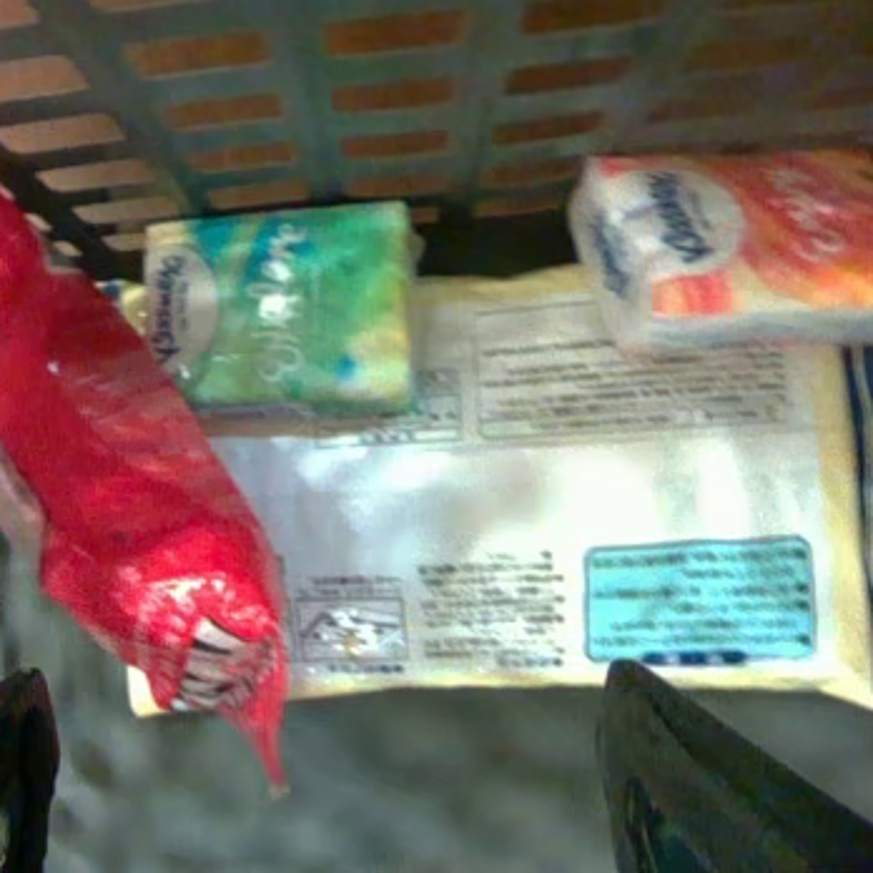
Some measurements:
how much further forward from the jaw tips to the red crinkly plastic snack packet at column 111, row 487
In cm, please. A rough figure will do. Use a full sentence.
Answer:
The fingertips would draw level with the red crinkly plastic snack packet at column 111, row 487 after a forward move of 8 centimetres.
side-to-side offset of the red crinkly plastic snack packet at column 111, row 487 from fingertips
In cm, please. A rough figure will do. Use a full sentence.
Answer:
The lateral move that lines the hand up with the red crinkly plastic snack packet at column 111, row 487 is 5 centimetres to the left.
